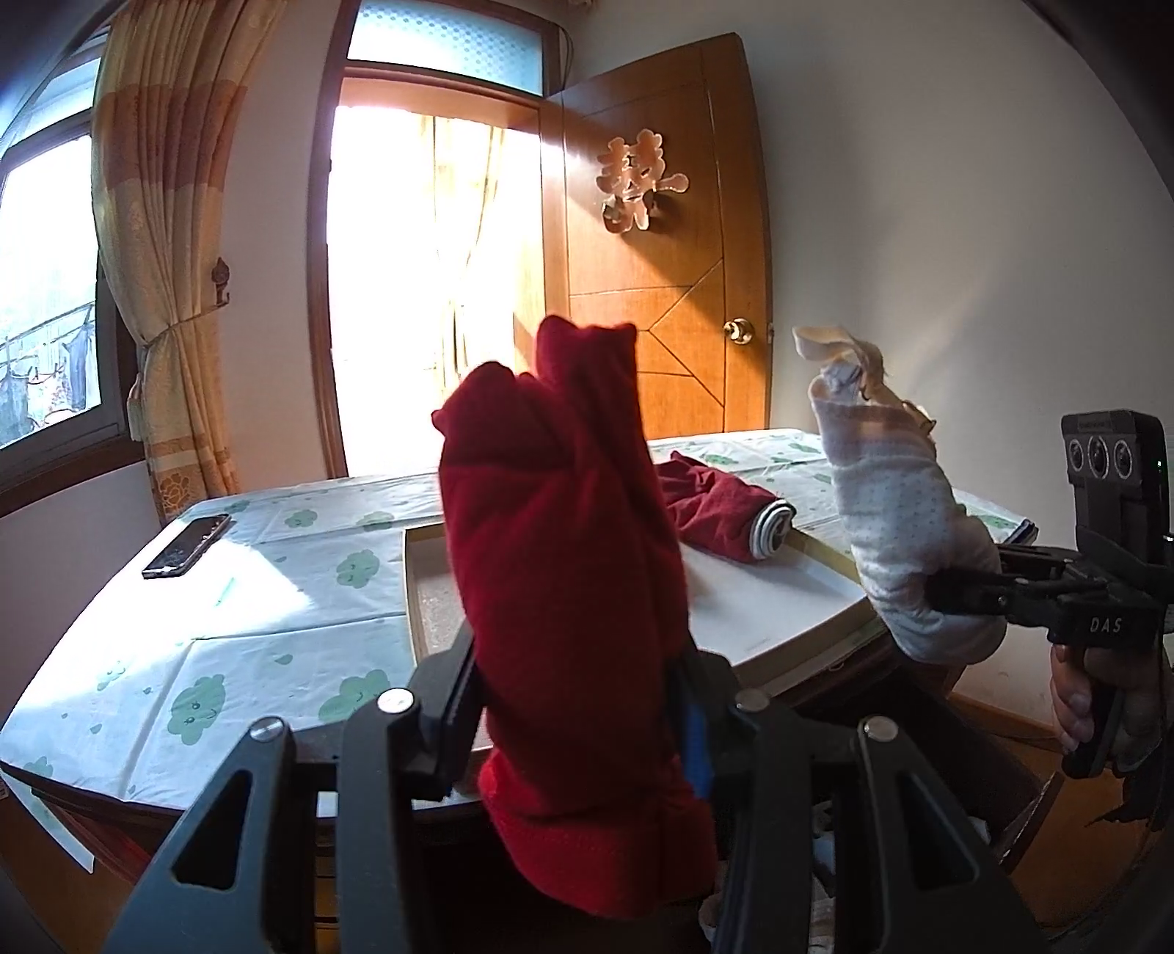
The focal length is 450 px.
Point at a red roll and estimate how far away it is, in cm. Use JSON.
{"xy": [566, 529], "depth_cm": 8.5}
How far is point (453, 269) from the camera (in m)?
2.664
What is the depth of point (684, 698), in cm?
8.3
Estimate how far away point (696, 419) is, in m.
1.149
